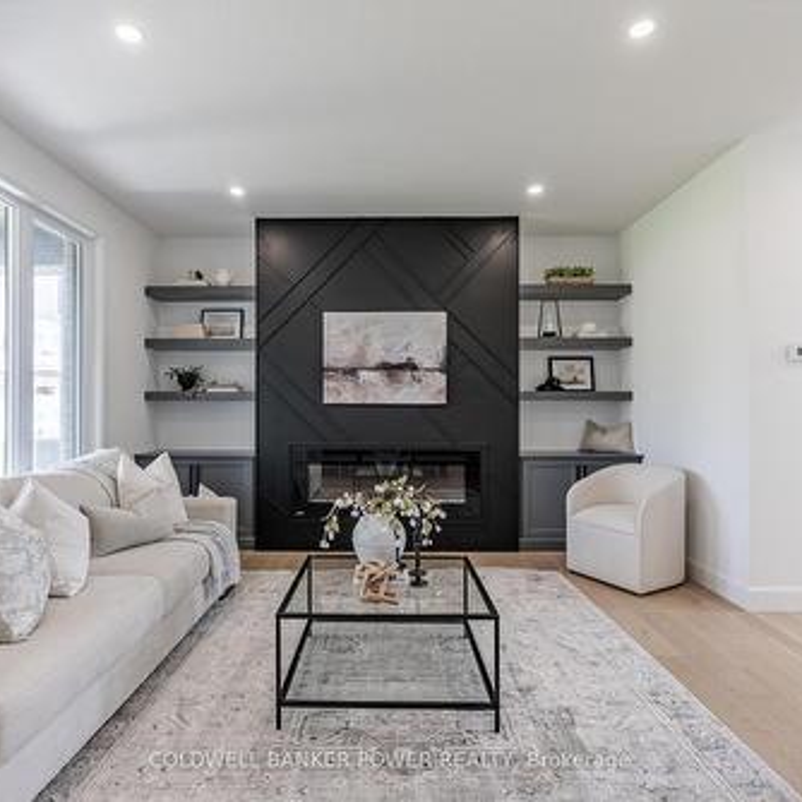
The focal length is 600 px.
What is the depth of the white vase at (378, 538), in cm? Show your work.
Opposite edges: (351, 539), (405, 539)
Real size ≈ 26.5 cm
Size in the image = 405 - 351 = 54 px
Distance = focal length × real size / size in the image = 600 × 26.5 / 54 = 294.4 cm
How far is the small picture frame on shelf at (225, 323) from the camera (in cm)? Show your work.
Opposite edges: (200, 321), (245, 321)
Real size ≈ 40.4 cm
Size in the image = 245 - 200 = 45 px
Distance = focal length × real size / size in the image = 600 × 40.4 / 45 = 538.7 cm
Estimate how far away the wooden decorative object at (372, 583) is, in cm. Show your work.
Opposite edges: (353, 580), (396, 580)
Real size ≈ 18.6 cm
Size in the image = 396 - 353 = 43 px
Distance = focal length × real size / size in the image = 600 × 18.6 / 43 = 259.5 cm
